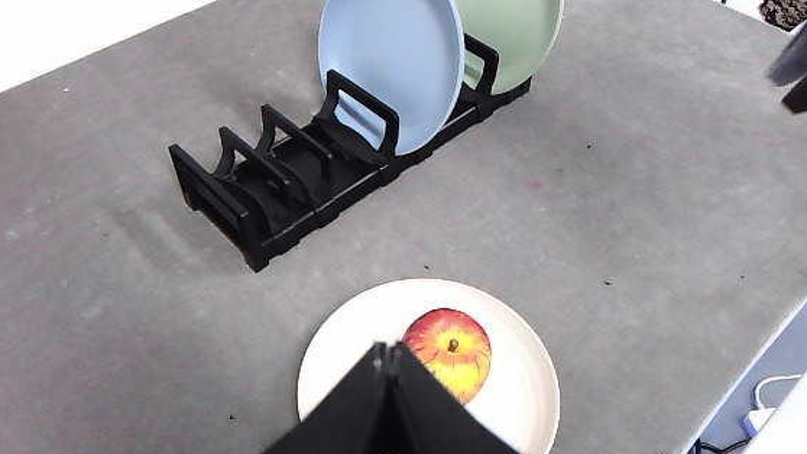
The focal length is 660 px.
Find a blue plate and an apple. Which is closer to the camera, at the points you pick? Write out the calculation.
Blue plate: at (392, 35), depth ≈ 67.5 cm
Apple: at (446, 339), depth ≈ 50.2 cm
Comparison: 50.2 < 67.5
Closer: apple
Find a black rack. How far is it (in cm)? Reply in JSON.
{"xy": [288, 187], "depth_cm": 60.0}
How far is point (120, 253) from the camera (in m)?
0.62
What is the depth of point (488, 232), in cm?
64.3
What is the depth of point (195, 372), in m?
0.54
